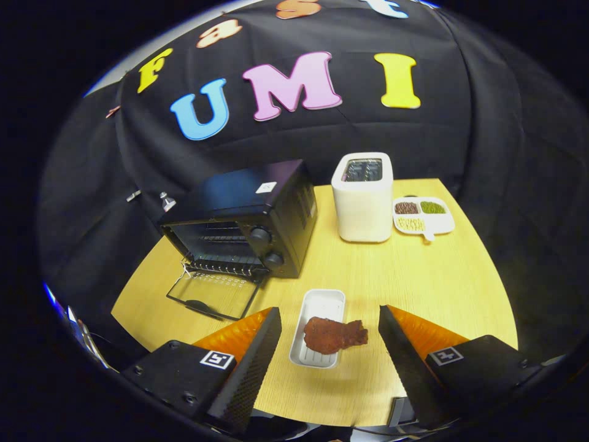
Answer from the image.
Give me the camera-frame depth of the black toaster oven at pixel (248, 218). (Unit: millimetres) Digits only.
313
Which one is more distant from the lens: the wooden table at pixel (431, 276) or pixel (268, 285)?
pixel (268, 285)
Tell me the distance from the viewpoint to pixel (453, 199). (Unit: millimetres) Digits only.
443
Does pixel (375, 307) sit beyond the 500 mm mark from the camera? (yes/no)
no
